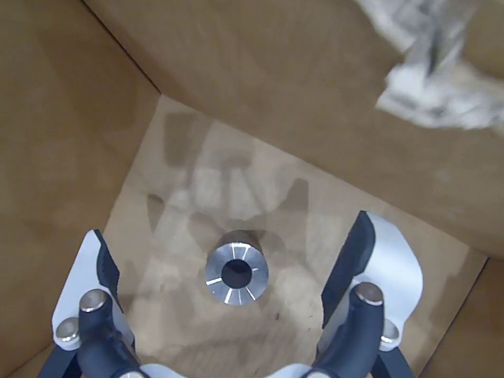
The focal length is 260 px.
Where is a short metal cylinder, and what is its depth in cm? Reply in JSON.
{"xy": [236, 270], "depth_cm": 15.5}
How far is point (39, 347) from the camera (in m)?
0.188
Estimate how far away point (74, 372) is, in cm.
7.7
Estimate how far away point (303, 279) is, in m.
0.201
